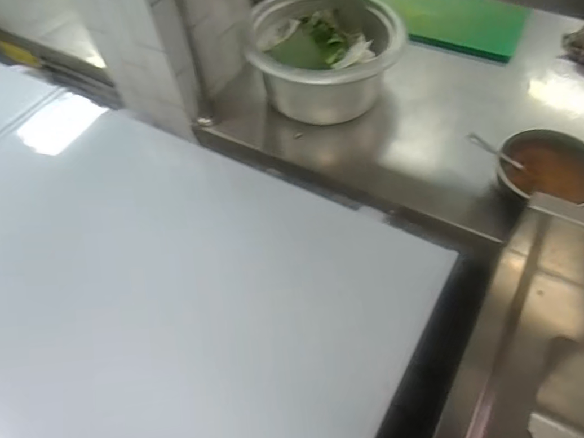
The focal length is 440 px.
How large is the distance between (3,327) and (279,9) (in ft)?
2.839

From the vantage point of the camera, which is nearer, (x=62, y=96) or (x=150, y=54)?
(x=150, y=54)

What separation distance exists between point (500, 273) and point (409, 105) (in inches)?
16.76

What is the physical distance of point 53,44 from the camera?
3.620 ft

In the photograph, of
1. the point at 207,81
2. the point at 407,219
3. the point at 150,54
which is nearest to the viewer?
the point at 407,219

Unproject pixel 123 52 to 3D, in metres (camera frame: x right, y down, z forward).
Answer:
(-0.308, -0.306, 0.872)

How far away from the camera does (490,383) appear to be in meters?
0.523

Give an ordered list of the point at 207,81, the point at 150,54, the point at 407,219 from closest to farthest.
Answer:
1. the point at 407,219
2. the point at 150,54
3. the point at 207,81

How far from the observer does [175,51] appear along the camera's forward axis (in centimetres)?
79.2

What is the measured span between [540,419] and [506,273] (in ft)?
1.113

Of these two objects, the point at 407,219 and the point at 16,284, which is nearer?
the point at 407,219

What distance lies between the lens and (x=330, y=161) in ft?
3.042

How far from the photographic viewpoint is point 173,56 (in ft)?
2.629

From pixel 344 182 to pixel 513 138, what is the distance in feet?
0.990

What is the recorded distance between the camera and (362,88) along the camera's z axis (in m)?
0.832

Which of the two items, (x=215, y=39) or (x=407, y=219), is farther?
(x=215, y=39)

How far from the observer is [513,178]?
0.721 metres

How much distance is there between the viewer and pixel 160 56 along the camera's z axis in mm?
819

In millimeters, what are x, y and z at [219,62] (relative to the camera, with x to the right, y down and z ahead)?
(-143, -315, 935)

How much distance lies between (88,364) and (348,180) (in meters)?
0.724

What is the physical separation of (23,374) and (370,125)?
3.010 ft

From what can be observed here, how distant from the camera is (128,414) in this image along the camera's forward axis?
1052 mm

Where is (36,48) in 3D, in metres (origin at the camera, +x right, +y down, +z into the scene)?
(-0.604, -0.402, 1.136)
